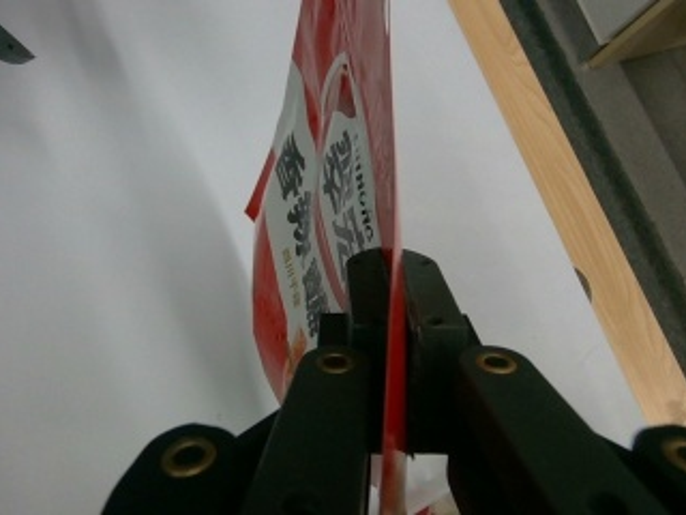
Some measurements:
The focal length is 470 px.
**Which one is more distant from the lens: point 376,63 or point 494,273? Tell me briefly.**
It would be point 494,273.

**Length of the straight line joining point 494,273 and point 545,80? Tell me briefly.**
1183 mm

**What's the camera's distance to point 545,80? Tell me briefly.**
It's about 1346 mm away.

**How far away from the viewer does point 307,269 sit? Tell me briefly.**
It's roughly 181 mm from the lens.

